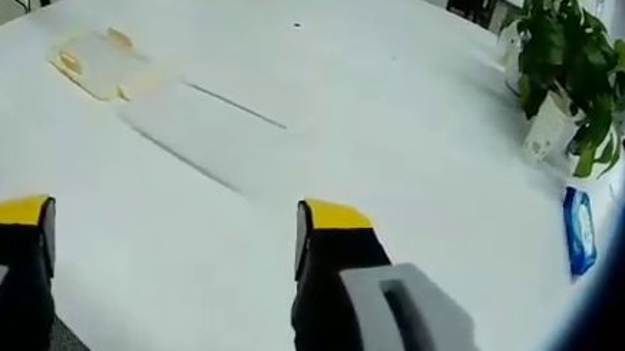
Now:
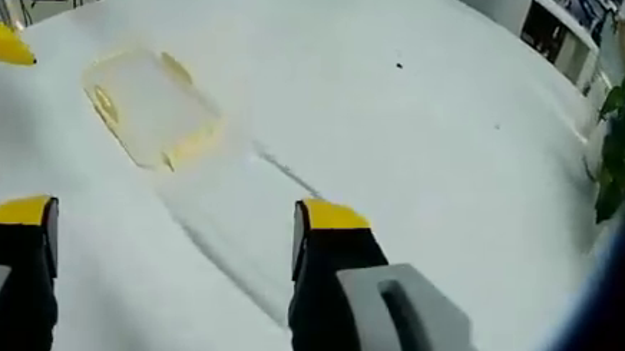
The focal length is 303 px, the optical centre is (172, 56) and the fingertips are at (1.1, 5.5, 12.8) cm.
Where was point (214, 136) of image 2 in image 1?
[155, 77]
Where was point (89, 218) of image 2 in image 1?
[64, 139]
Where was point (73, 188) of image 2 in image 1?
[48, 121]
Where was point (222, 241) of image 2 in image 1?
[174, 139]
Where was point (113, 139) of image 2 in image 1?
[77, 87]
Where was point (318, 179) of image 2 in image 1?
[246, 99]
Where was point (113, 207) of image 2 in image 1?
[84, 127]
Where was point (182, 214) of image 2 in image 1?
[140, 125]
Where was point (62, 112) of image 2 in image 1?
[31, 77]
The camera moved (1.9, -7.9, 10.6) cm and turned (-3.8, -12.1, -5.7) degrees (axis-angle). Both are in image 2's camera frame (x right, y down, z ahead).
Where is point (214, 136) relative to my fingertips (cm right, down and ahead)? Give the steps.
Match in image 1: (155, 77)
Lens distortion: small
With the camera's turn undone = (155, 77) rotated by (3.8, 12.1, 5.7) degrees = (218, 58)
Disparity in y = 58 - 136 = -78 px
Pixels from centre = 58 - 56 = 2 px
Depth = (focal length * move down - pixels from centre * move ahead) / disparity = (303 * (-7.9) - 2 * 10.6) / (-78) = (-2393.7 - 21.2) / (-78) = -2414.9 / (-78) = 31.0 cm
Right of the camera ~ 4.4 cm
Down from the camera ~ 8.5 cm
Offset = (right, down, depth) - fingertips = (4.4, 8.5, 31.0) - (1.1, 5.5, 12.8) = (3.3, 3.0, 18.2) cm
Between the fingers? no
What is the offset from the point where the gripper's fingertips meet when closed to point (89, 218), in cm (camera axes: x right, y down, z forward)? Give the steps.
Match in image 1: (64, 139)
Lens distortion: too large to triangulate
Depth by eye ~ 22.9 cm
Right of the camera ~ -7.2 cm
Down from the camera ~ 14.1 cm
Offset = (right, down, depth) - fingertips = (-7.2, 14.1, 22.9) - (1.1, 5.5, 12.8) = (-8.3, 8.6, 10.1) cm
Between the fingers? no
